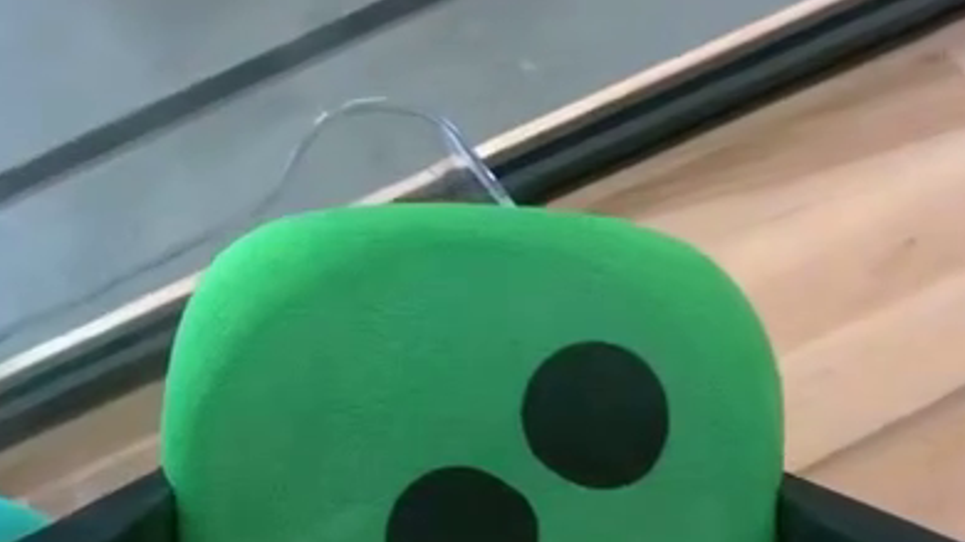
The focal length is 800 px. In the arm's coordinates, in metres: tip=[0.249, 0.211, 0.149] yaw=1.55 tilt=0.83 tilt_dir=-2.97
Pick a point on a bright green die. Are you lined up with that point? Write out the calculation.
Bright green die: pixel (468, 496)
Going straight down, the gripper lands at: (469, 492)
Error right in the image ~ 0.001 m
Error up in the image ~ -0.006 m
Image right, in the arm's axes = (cos(yaw), sin(yaw)) = (cos(1.55), sin(1.55)) = (0.021, 1.000)
Image up, in the arm's axes = (-sin(yaw), cos(yaw)) = (-1.000, 0.021)
Move = error right * image right + error up * image up = 0.001 * (0.021, 1.000) + (-0.006) * (-1.000, 0.021) = (0.006, 0.001) m
Target = tip + move = (0.249, 0.211) + (0.006, 0.001) = (0.255, 0.212) m
Length of the move = sqrt(0.006**2 + 0.001**2) = 0.006 m
Lined up (within 0.02 m)? 0.006 < 0.02, so yes
